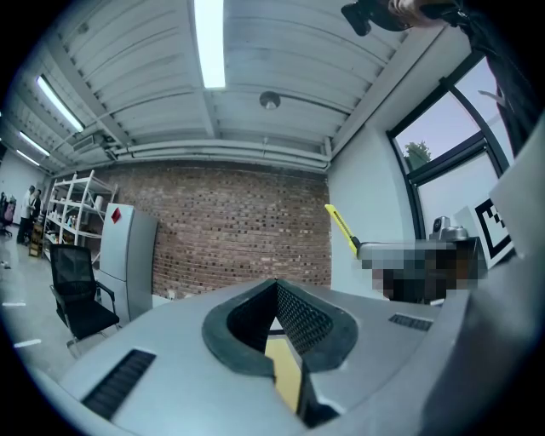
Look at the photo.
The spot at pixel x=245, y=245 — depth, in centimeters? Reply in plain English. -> From the lens, the spot at pixel x=245, y=245 is about 164.2 cm away.
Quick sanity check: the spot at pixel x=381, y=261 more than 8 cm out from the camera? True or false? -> true
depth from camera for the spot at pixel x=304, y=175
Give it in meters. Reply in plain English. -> The distance from the camera to the spot at pixel x=304, y=175 is 2.037 m.
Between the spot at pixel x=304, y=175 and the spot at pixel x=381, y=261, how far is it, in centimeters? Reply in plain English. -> The direct distance between the spot at pixel x=381, y=261 and the spot at pixel x=304, y=175 works out to 209.1 cm.
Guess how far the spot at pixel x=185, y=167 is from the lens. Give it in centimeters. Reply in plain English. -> From the viewpoint of this photo, the spot at pixel x=185, y=167 is 173.4 cm away.
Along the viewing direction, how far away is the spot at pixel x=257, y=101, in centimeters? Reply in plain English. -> From where the picture was taken, the spot at pixel x=257, y=101 is about 122.3 cm away.
